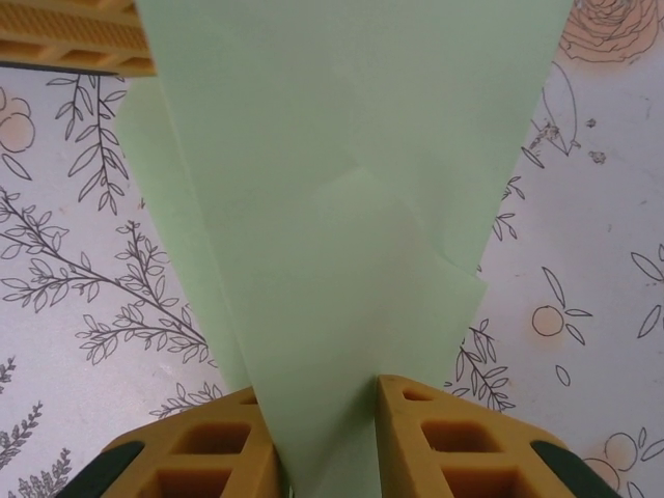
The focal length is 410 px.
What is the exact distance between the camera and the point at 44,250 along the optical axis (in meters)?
0.099

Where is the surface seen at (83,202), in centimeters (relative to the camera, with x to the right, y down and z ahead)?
(-6.1, -1.1, 10.0)

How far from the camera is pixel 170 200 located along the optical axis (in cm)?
9.9

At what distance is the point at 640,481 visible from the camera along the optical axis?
0.347 feet

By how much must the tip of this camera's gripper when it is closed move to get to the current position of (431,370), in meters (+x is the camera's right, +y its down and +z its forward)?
(0.024, -0.004, 0.007)

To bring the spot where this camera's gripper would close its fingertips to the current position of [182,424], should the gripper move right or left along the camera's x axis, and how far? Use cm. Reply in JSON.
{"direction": "left", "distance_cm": 2.7}

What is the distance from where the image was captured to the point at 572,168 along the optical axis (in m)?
0.107

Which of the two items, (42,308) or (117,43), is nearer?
(117,43)

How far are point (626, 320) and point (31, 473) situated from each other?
15.4 cm

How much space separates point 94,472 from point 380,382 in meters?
0.053

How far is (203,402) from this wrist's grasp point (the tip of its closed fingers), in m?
0.033

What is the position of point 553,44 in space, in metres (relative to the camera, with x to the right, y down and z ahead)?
(0.058, -0.054, 0.106)

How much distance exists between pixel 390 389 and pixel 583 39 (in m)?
0.103

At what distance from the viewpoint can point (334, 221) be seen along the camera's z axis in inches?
3.29

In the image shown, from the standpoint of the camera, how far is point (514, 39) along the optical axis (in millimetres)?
103

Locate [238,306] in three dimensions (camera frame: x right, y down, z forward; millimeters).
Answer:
(-16, 10, 70)

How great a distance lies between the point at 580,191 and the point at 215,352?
0.102 m

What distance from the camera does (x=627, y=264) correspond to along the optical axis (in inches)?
4.21

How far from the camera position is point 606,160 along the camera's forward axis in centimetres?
10.7

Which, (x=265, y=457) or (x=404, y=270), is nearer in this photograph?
(x=265, y=457)

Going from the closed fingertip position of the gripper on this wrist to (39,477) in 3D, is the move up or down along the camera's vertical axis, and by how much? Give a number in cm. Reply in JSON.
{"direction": "down", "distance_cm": 2.1}

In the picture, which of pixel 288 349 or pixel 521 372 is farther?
pixel 521 372

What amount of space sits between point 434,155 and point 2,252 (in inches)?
4.22

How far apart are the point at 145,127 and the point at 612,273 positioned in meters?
0.125

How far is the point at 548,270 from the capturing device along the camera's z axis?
106 millimetres
